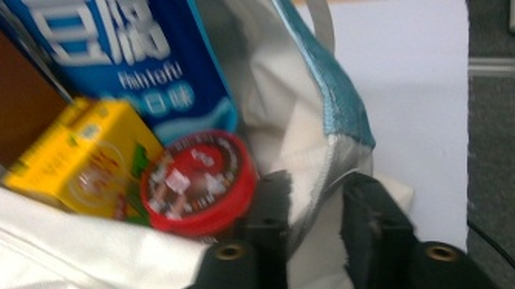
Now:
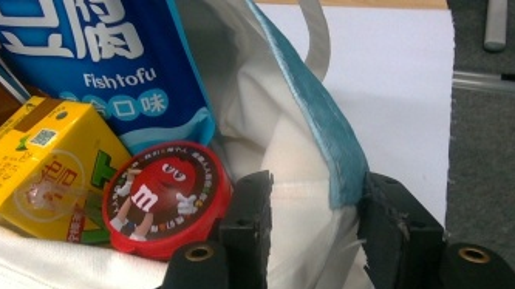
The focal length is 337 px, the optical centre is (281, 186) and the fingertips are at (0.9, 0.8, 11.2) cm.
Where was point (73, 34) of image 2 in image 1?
[109, 41]
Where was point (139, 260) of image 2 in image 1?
[175, 238]
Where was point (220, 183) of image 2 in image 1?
[245, 165]
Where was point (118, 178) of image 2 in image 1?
[153, 167]
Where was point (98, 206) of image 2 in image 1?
[137, 193]
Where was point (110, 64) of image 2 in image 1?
[143, 66]
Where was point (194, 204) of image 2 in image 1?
[222, 184]
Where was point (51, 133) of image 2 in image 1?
[96, 128]
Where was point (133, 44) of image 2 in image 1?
[161, 45]
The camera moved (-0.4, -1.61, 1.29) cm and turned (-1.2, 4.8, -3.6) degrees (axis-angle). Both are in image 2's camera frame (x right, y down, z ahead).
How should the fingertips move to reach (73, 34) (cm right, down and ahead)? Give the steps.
Match in image 1: (109, 41)
Lens distortion: small
Without the rotation = (109, 41) rotated by (1.2, -4.8, 3.6) degrees = (80, 13)
Shift in y = 13 - 34 = -21 px
Pixels from centre = 13 - 186 = -173 px
Depth = (focal length * move down - pixels from centre * move ahead) / shift = (337 * (-1.61) - (-173) * 1.29) / (-21) = (-542.57 - (-223.17)) / (-21) = -319.4 / (-21) = 15.2 cm
Right of the camera = (x - centre x) * depth / focal length = (73 - 281) * 15.2 / 337 = -9.4 cm
Down from the camera = (y - centre y) * depth / focal length = (34 - 186) * 15.2 / 337 = -6.9 cm
From the fingertips = (right, down, depth) - fingertips = (-9.4, -6.9, 15.2) - (0.9, 0.8, 11.2) = (-10.3, -7.7, 4.0) cm
Between the fingers? no
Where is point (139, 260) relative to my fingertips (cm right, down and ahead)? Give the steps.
Match in image 1: (175, 238)
Lens distortion: small
Without the rotation = (175, 238) rotated by (1.2, -4.8, 3.6) degrees = (140, 224)
Shift in y = 224 - 260 = -36 px
Pixels from centre = 224 - 186 = 38 px
Depth = (focal length * move down - pixels from centre * move ahead) / shift = (337 * (-1.61) - 38 * 1.29) / (-36) = (-542.57 - 49.02) / (-36) = -591.59 / (-36) = 16.4 cm
Right of the camera = (x - centre x) * depth / focal length = (139 - 281) * 16.4 / 337 = -6.9 cm
Down from the camera = (y - centre y) * depth / focal length = (260 - 186) * 16.4 / 337 = 3.6 cm
From the fingertips = (right, down, depth) - fingertips = (-6.9, 3.6, 16.4) - (0.9, 0.8, 11.2) = (-7.8, 2.8, 5.2) cm
Between the fingers? no
